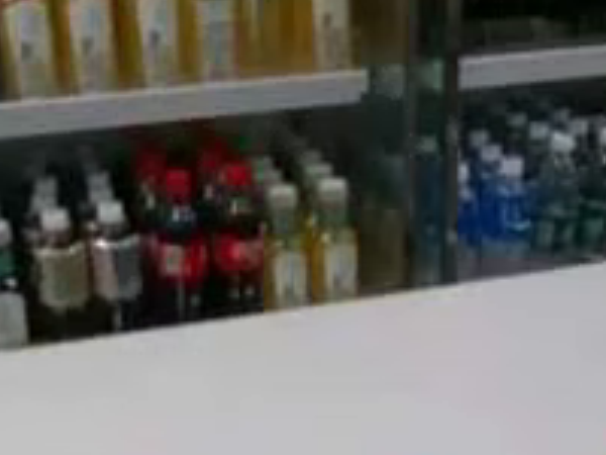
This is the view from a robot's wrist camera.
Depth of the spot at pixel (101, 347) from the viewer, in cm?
45.4
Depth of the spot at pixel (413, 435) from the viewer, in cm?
38.3
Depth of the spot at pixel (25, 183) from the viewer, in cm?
137.9
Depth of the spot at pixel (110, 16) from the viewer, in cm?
120.3
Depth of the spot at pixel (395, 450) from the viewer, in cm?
37.4
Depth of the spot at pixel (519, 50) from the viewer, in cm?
134.6
